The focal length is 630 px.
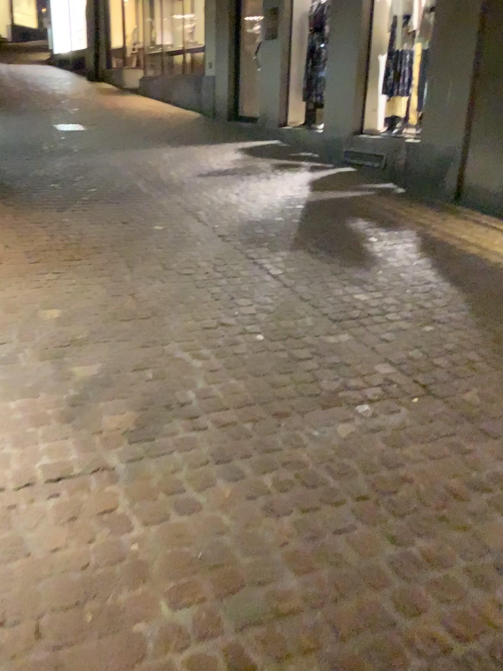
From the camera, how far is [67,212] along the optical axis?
492 cm

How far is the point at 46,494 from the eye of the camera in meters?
1.97

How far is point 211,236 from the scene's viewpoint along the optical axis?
4.59 metres

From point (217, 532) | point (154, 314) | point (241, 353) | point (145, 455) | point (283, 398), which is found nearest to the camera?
point (217, 532)

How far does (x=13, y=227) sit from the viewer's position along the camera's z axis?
4.50 m

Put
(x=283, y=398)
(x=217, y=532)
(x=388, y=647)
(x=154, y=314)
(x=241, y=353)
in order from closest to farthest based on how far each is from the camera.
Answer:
(x=388, y=647) → (x=217, y=532) → (x=283, y=398) → (x=241, y=353) → (x=154, y=314)

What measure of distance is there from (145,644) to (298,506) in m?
0.66

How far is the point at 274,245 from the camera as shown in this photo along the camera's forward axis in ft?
14.7

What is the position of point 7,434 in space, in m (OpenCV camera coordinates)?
(-0.86, 0.35, 2.24)

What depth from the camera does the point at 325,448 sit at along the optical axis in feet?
7.57

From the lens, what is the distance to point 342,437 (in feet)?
7.84

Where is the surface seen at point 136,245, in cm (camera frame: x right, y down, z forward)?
(-79, -62, 430)

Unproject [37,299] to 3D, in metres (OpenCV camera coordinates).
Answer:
(-1.13, -0.19, 3.34)

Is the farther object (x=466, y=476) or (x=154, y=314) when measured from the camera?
(x=154, y=314)

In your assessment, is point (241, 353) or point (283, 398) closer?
point (283, 398)

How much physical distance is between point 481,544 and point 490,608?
24cm

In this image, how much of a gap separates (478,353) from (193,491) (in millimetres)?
1754

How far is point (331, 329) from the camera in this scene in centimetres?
328

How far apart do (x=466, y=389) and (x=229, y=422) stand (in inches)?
43.3

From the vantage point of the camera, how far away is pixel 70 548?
177cm

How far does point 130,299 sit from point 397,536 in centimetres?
203

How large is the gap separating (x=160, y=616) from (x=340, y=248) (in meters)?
3.32

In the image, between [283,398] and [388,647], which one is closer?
[388,647]
